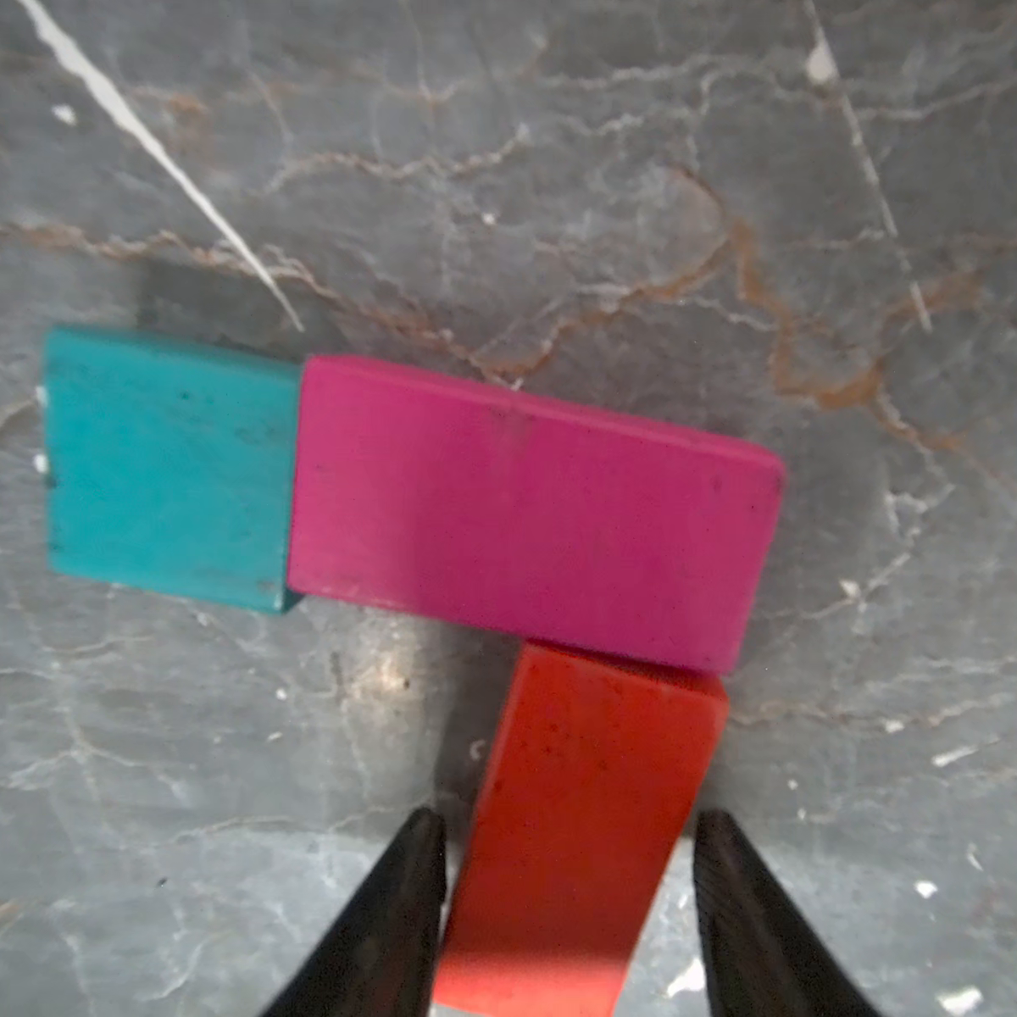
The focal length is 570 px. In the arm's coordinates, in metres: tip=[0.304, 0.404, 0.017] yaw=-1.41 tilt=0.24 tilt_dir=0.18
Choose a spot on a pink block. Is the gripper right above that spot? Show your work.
Pink block: at (533, 502)
Spot straight below the gripper: (586, 835)
Offset right in the picture ≈ -0.007 m
Offset up in the picture ≈ 0.055 m
Picture right, in the arm's axes = (cos(yaw), sin(yaw)) = (cos(-1.41), sin(-1.41)) = (0.160, -0.987)
Picture up, in the arm's axes = (-sin(yaw), cos(yaw)) = (0.987, 0.160)
Move = offset right * picture right + offset up * picture up = -0.007 * (0.160, -0.987) + 0.055 * (0.987, 0.160) = (0.053, 0.016) m
Target = tip + move = (0.304, 0.404) + (0.053, 0.016) = (0.357, 0.420) m
Distance to move = sqrt(0.053^2 + 0.016^2) = 0.055 m
Lined up (within 0.02 m)? 0.055 >= 0.02, so no
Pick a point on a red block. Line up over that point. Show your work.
Red block: at (586, 819)
Spot straight below the gripper: (586, 835)
Offset right in the picture ≈ 0.000 m
Offset up in the picture ≈ 0.012 m
Picture right, in the arm's axes = (cos(yaw), sin(yaw)) = (cos(-1.41), sin(-1.41)) = (0.160, -0.987)
Picture up, in the arm's axes = (-sin(yaw), cos(yaw)) = (0.987, 0.160)
Move = offset right * picture right + offset up * picture up = 0.000 * (0.160, -0.987) + 0.012 * (0.987, 0.160) = (0.012, 0.002) m
Target = tip + move = (0.304, 0.404) + (0.012, 0.002) = (0.316, 0.406) m
Distance to move = sqrt(0.012^2 + 0.002^2) = 0.012 m
Lined up before the move (within 0.02 m)? 0.012 < 0.02, so yes
